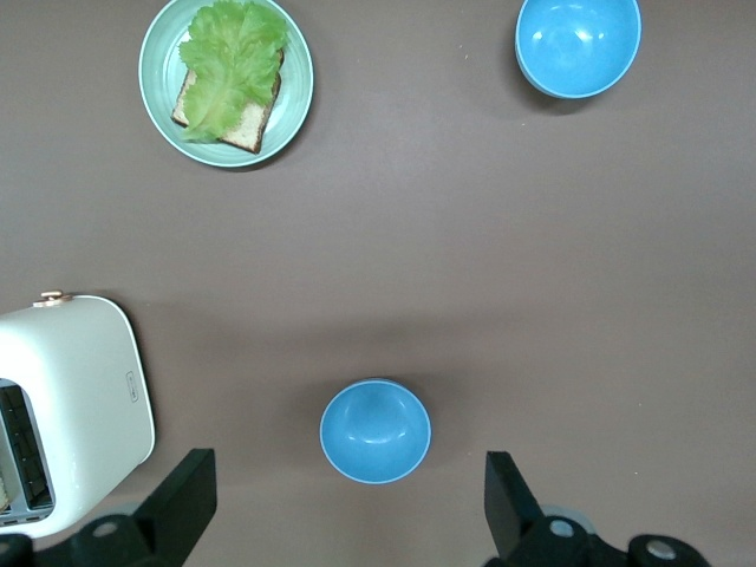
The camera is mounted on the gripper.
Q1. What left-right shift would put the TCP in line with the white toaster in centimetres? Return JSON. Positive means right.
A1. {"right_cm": -29.4}

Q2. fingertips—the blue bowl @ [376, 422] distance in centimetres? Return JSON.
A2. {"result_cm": 44.5}

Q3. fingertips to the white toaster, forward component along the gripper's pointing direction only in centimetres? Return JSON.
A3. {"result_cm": 28.0}

